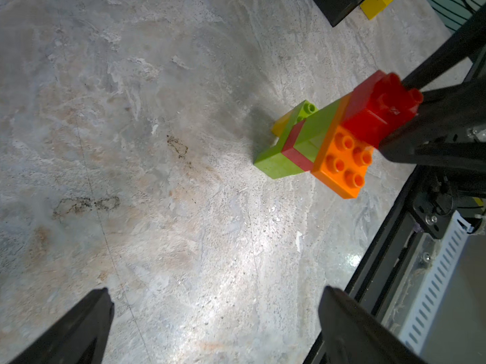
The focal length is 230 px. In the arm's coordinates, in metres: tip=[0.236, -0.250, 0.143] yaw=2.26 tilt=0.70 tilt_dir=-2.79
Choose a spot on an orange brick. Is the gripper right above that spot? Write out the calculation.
Orange brick: at (344, 158)
Spot straight below the gripper: (177, 250)
Gap right in the image ≈ 0.097 m
Gap up in the image ≈ 0.068 m
Image right, in the arm's axes = (cos(yaw), sin(yaw)) = (cos(2.26), sin(2.26)) = (-0.636, 0.772)
Image up, in the arm's axes = (-sin(yaw), cos(yaw)) = (-0.772, -0.636)
Move = gap right · image right + gap up · image up = 0.097 · (-0.636, 0.772) + 0.068 · (-0.772, -0.636) = (-0.114, 0.032) m
Target = tip + move = (0.236, -0.250) + (-0.114, 0.032) = (0.122, -0.218) m
Distance to move = √((-0.114)² + 0.032²) = 0.118 m
Lined up (within 0.02 m)? 0.118 ≥ 0.02, so no
